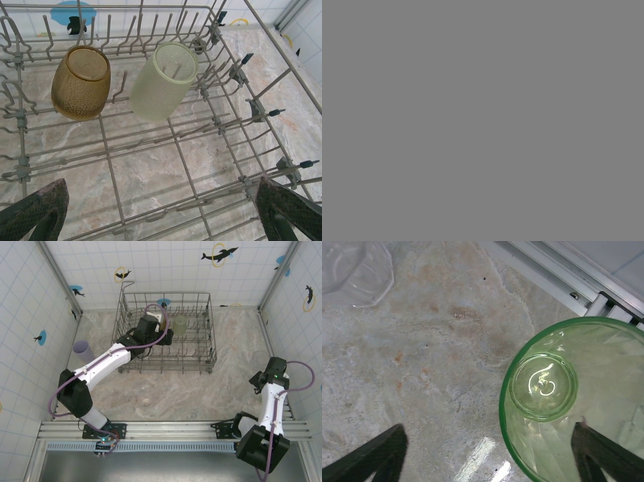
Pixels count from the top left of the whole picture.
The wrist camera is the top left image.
Input: Is the arm lined up on the amber cup near (80,83), give or take 2 in?
Output: no
Input: How far must the end effector move forward until its tips are level with the frosted pale green cup near (163,80), in inches? Reply in plain English.
Output: The forward distance from the fingertips along the gripper's pointing direction to the frosted pale green cup near (163,80) is 6.1 in.
Input: 3.3 in forward along the gripper axis — would that still leave it short of the amber cup near (80,83)?
Output: yes
Input: What's the vertical misalignment between the gripper heading and the frosted pale green cup near (163,80), seen in the wrist cam, in inches? Reply in plain English.
Output: To bring the jaws onto the frosted pale green cup near (163,80) vertically in the wrist view, the gripper should travel 0.4 in up.
